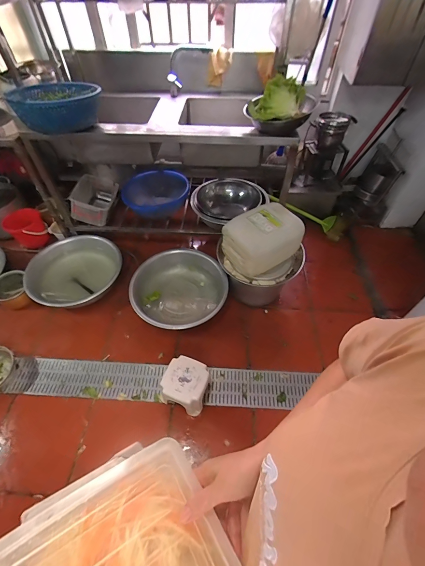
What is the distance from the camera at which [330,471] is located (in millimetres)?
231

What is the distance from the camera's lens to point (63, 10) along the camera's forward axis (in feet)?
4.874

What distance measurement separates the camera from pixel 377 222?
2.005m

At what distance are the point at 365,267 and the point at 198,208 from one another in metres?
1.208

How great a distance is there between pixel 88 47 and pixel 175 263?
4.653ft

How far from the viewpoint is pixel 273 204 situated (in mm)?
1488

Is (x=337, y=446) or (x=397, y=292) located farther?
(x=397, y=292)

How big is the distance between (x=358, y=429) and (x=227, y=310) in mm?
1460

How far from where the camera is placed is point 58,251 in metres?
1.743

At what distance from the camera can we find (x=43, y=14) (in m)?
1.498

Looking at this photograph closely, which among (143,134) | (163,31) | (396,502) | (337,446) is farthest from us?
(163,31)

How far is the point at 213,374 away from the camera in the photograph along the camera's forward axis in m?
1.490

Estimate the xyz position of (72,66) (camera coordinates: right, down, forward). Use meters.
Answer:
(-0.878, -1.363, 1.725)

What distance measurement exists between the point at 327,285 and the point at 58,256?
1.775m

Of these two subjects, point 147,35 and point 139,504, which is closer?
point 139,504

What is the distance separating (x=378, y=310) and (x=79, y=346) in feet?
6.077

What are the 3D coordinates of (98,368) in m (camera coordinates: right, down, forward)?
(-0.627, 0.470, 1.514)

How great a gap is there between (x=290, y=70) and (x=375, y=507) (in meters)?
1.941

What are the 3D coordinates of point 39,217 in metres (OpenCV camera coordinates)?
(-1.214, -0.459, 1.925)

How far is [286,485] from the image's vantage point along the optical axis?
26.2 cm

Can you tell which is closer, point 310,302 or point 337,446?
point 337,446

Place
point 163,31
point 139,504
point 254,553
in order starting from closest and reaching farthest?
point 254,553 < point 139,504 < point 163,31

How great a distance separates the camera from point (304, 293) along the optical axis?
1871 millimetres
